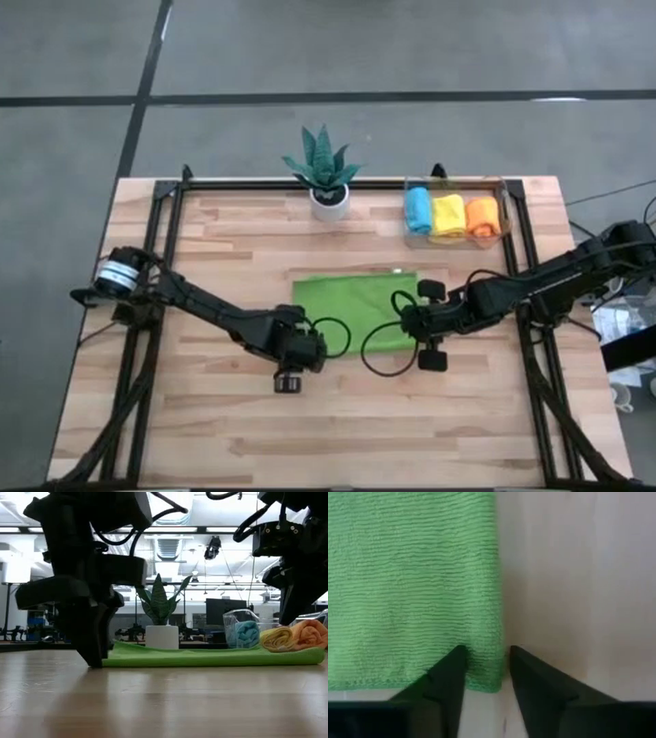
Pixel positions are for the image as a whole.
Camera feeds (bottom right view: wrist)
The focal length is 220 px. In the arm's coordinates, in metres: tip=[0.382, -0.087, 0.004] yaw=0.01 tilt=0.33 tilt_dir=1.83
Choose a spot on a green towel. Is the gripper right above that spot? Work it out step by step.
Green towel: at (371, 588)
Spot straight below the gripper: (488, 655)
Error right in the picture ≈ -0.058 m
Error up in the picture ≈ 0.034 m
Picture right, in the arm's axes = (cos(yaw), sin(yaw)) = (cos(0.01), sin(0.01)) = (1.000, 0.010)
Picture up, in the arm's axes = (-sin(yaw), cos(yaw)) = (-0.010, 1.000)
Move = error right × picture right + error up × picture up = -0.058 × (1.000, 0.010) + 0.034 × (-0.010, 1.000) = (-0.058, 0.033) m
New position = tip + move = (0.382, -0.087) + (-0.058, 0.033) = (0.324, -0.054) m
Distance to move = √((-0.058)² + 0.033²) = 0.067 m
Lined up (within 0.02 m)? 0.067 ≥ 0.02, so no
